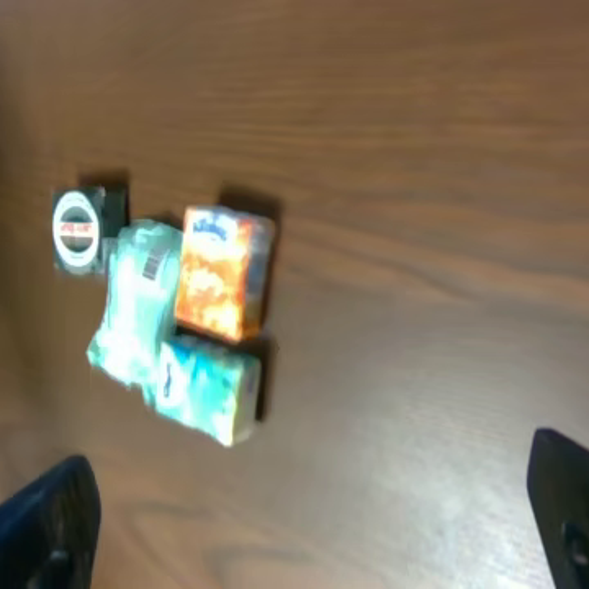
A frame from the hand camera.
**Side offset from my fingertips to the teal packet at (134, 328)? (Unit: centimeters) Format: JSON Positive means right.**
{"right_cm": -11.2}

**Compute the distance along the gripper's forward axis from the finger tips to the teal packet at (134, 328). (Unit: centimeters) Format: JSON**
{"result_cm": 24.7}

